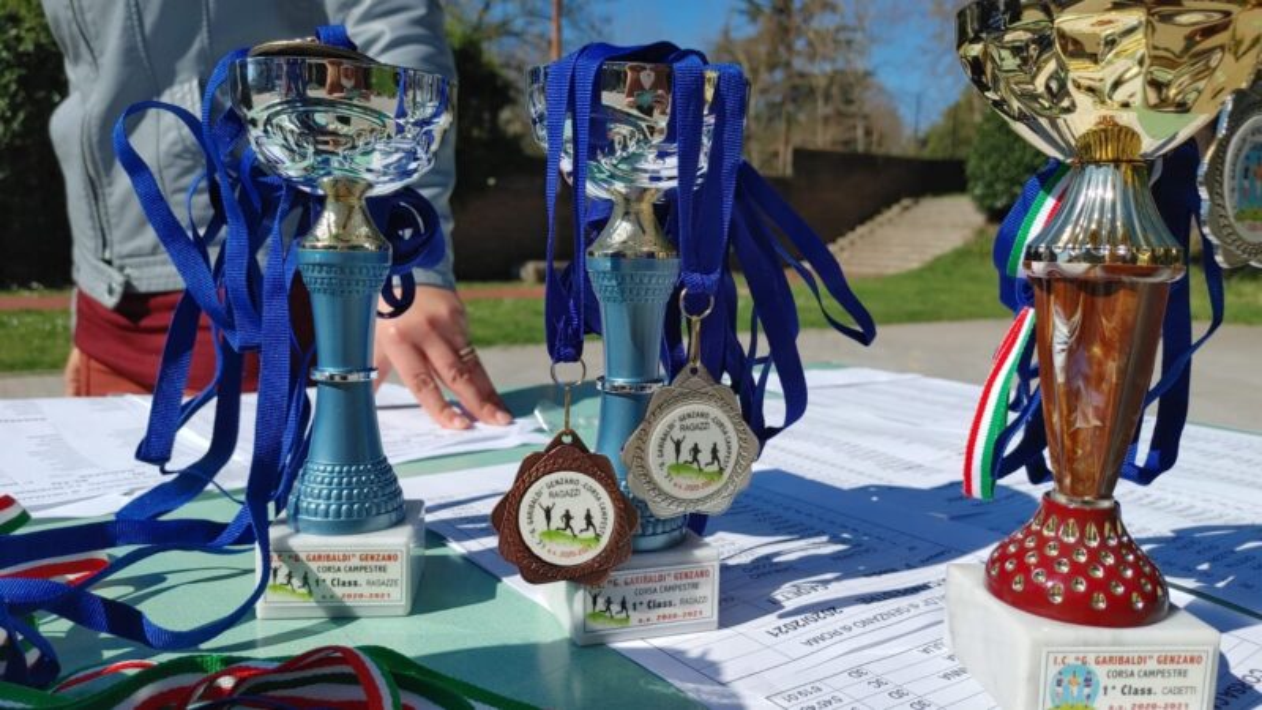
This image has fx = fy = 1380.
Would a 11 cm slot accommodate the silver medal seen at column 690, row 445 widthwise? Reply YES or NO. -> YES
Roughly how far is the silver trophy seen at column 631, row 332 from the silver medal seen at column 690, row 445 in the actual scene? -> 5.1 cm
Tell me the actual length of the silver medal seen at column 690, row 445. -> 7.6 cm
how long is the silver trophy seen at column 631, row 332 actually, not in the image -> 22.2 cm
